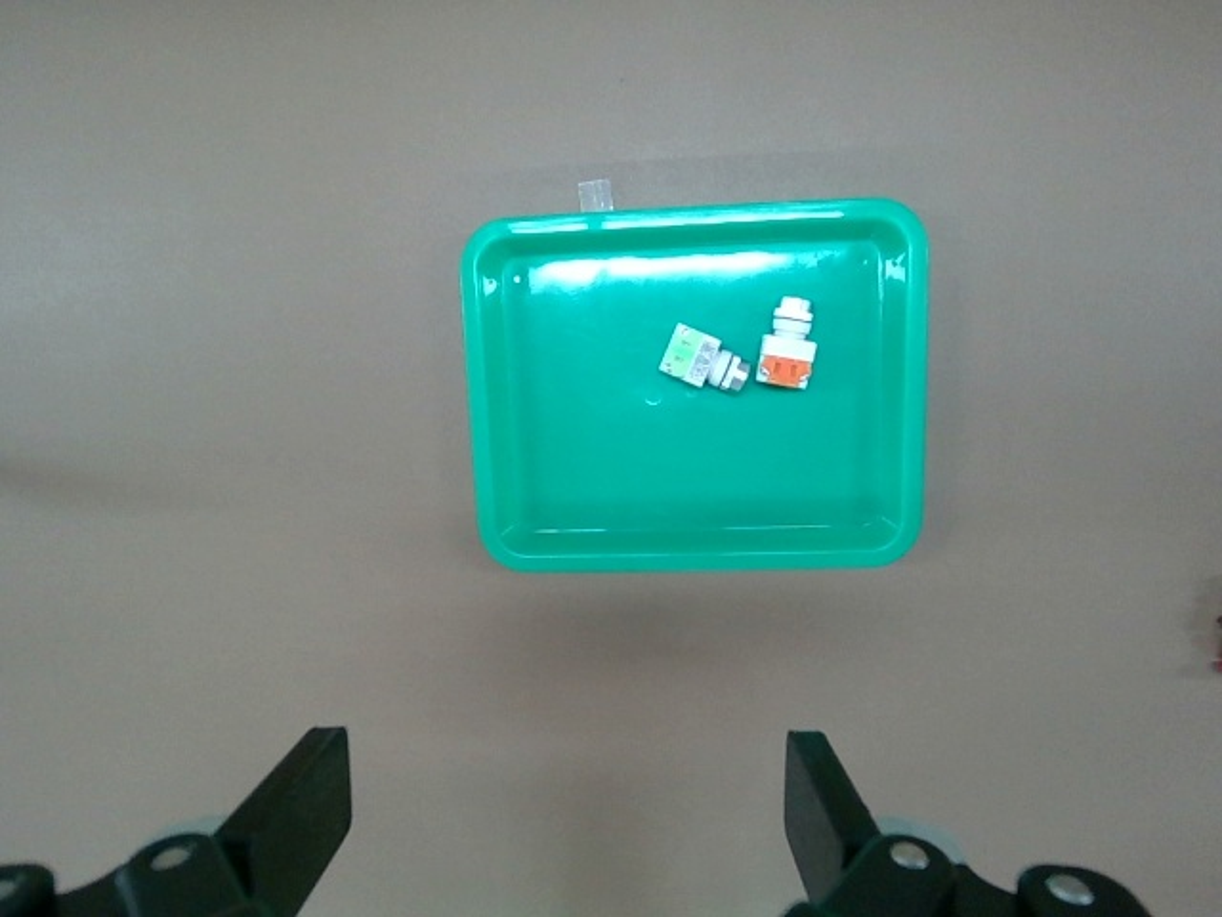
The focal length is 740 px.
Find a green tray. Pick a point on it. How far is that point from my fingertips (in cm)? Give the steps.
Where the fingertips would meet: pixel (570, 746), depth ≈ 16.4 cm
Green tray: pixel (613, 467), depth ≈ 57.9 cm
Forward = object depth − fingertip depth = 57.9 − 16.4 = 41.5 cm
Right of the fingertips ≈ 0.8 cm
Down from the fingertips ≈ -6.2 cm
Straight-line distance = √(forward² + right² + down²) = √(41.5² + 0.8² + (-6.2)²) = 42.0 cm
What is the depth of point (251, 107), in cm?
55.4
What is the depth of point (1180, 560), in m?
0.556
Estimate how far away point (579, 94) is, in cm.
53.3
